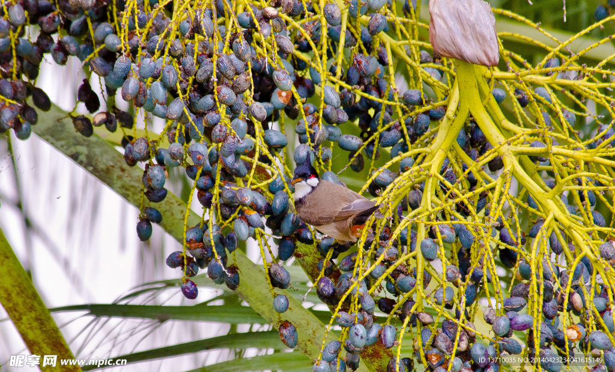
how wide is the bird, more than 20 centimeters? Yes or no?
no
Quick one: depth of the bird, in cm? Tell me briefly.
That's 99.5 centimeters.
